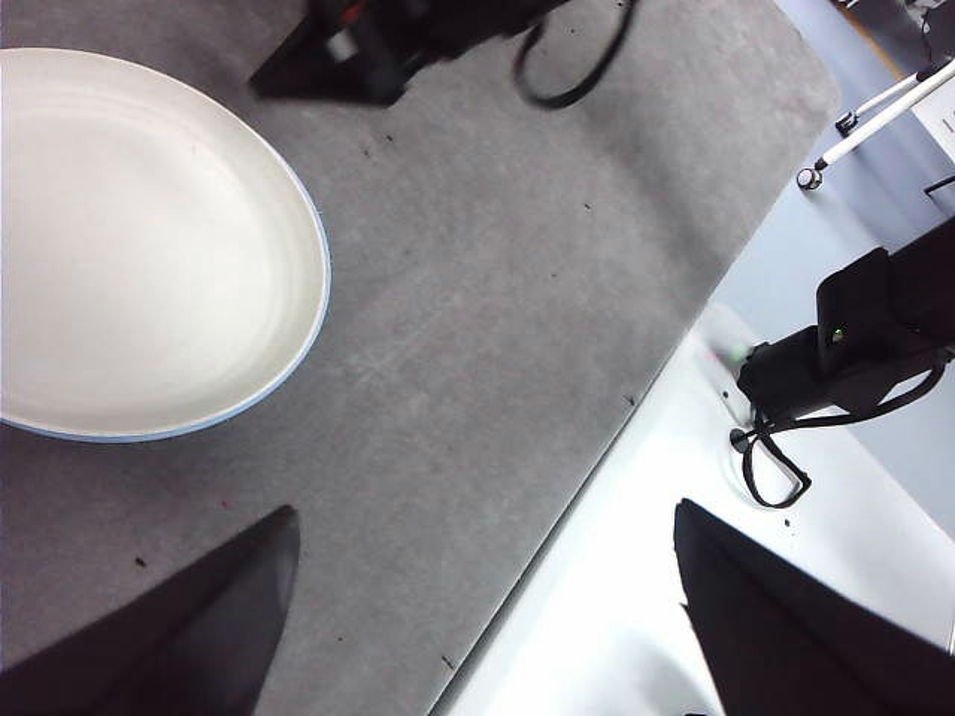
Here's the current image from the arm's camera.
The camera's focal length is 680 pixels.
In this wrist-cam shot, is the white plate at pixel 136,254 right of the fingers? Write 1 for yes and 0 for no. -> 0
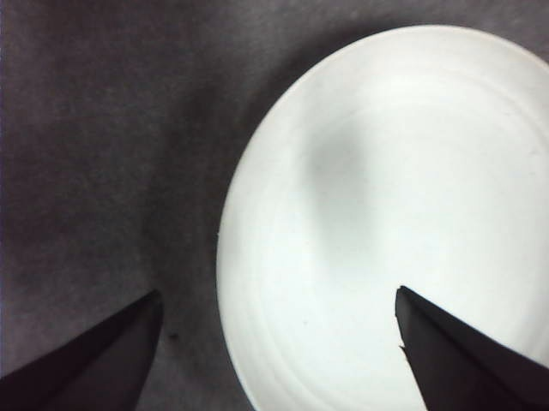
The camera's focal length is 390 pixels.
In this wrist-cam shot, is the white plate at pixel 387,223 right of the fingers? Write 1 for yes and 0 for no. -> 1
